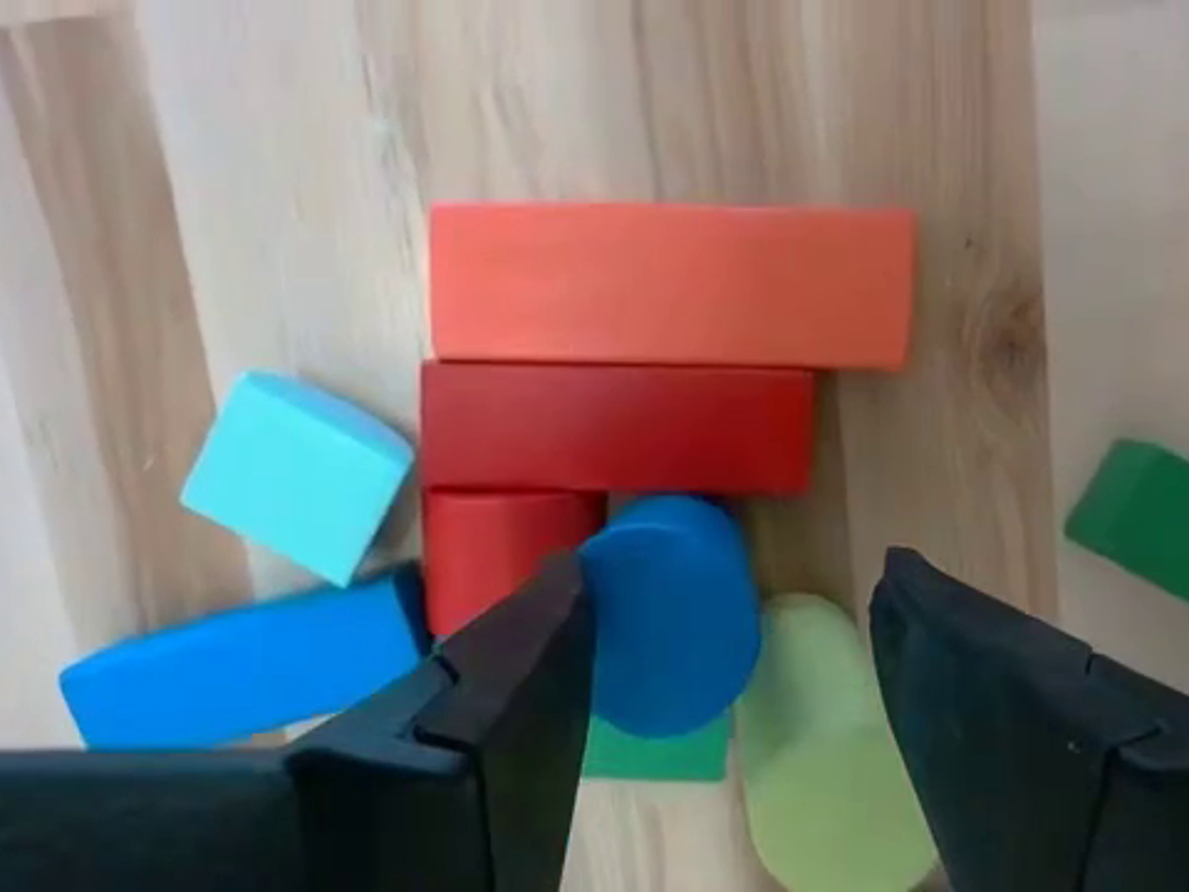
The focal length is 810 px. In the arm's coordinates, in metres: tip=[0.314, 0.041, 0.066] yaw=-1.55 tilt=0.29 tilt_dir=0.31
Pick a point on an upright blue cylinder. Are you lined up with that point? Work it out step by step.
Upright blue cylinder: at (672, 610)
Going straight down, the gripper lands at: (730, 591)
Gap right in the image ≈ -0.008 m
Gap up in the image ≈ -0.003 m
Image right, in the arm's axes = (cos(yaw), sin(yaw)) = (cos(-1.55), sin(-1.55)) = (0.021, -1.000)
Image up, in the arm's axes = (-sin(yaw), cos(yaw)) = (1.000, 0.021)
Move = gap right · image right + gap up · image up = -0.008 · (0.021, -1.000) + (-0.003) · (1.000, 0.021) = (-0.003, 0.008) m
Goal = tip + move = (0.314, 0.041) + (-0.003, 0.008) = (0.311, 0.049) m
Distance to move = √((-0.003)² + 0.008²) = 0.009 m
Lined up (within 0.02 m)? 0.009 < 0.02, so yes
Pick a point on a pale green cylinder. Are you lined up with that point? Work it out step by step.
Pale green cylinder: at (828, 747)
Going straight down, the gripper lands at: (730, 591)
Gap right in the image ≈ 0.015 m
Gap up in the image ≈ -0.023 m
Image right, in the arm's axes = (cos(yaw), sin(yaw)) = (cos(-1.55), sin(-1.55)) = (0.021, -1.000)
Image up, in the arm's axes = (-sin(yaw), cos(yaw)) = (1.000, 0.021)
Move = gap right · image right + gap up · image up = 0.015 · (0.021, -1.000) + (-0.023) · (1.000, 0.021) = (-0.023, -0.015) m
Goal = tip + move = (0.314, 0.041) + (-0.023, -0.015) = (0.291, 0.026) m
Distance to move = √((-0.023)² + (-0.015)²) = 0.027 m
Lined up (within 0.02 m)? 0.027 ≥ 0.02, so no
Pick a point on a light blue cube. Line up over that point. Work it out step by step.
Light blue cube: at (298, 472)
Going straight down, the gripper lands at: (730, 591)
Gap right in the image ≈ -0.082 m
Gap up in the image ≈ 0.013 m
Image right, in the arm's axes = (cos(yaw), sin(yaw)) = (cos(-1.55), sin(-1.55)) = (0.021, -1.000)
Image up, in the arm's axes = (-sin(yaw), cos(yaw)) = (1.000, 0.021)
Move = gap right · image right + gap up · image up = -0.082 · (0.021, -1.000) + 0.013 · (1.000, 0.021) = (0.011, 0.082) m
Goal = tip + move = (0.314, 0.041) + (0.011, 0.082) = (0.325, 0.123) m
Distance to move = √(0.011² + 0.082²) = 0.083 m
Lined up before moving (within 0.02 m)? 0.083 ≥ 0.02, so no
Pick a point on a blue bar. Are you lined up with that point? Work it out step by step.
Blue bar: at (241, 662)
Going straight down, the gripper lands at: (730, 591)
Gap right in the image ≈ -0.100 m
Gap up in the image ≈ -0.027 m
Image right, in the arm's axes = (cos(yaw), sin(yaw)) = (cos(-1.55), sin(-1.55)) = (0.021, -1.000)
Image up, in the arm's axes = (-sin(yaw), cos(yaw)) = (1.000, 0.021)
Move = gap right · image right + gap up · image up = -0.100 · (0.021, -1.000) + (-0.027) · (1.000, 0.021) = (-0.029, 0.099) m
Goal = tip + move = (0.314, 0.041) + (-0.029, 0.099) = (0.285, 0.140) m
Distance to move = √((-0.029)² + 0.099²) = 0.103 m
Lined up (within 0.02 m)? 0.103 ≥ 0.02, so no
